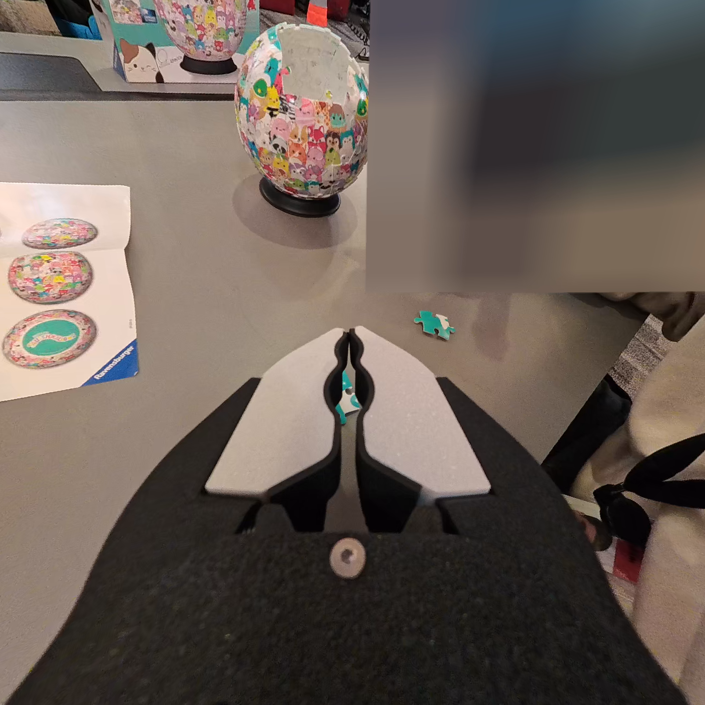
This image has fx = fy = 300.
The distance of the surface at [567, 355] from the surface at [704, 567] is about eighteen centimetres.
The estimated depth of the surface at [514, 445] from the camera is seven centimetres.
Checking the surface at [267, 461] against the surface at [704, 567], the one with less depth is the surface at [267, 461].
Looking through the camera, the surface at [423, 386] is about nine centimetres away.
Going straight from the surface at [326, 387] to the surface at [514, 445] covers five centimetres.
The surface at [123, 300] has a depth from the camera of twenty-one centimetres.
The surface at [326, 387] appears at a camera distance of nine centimetres.
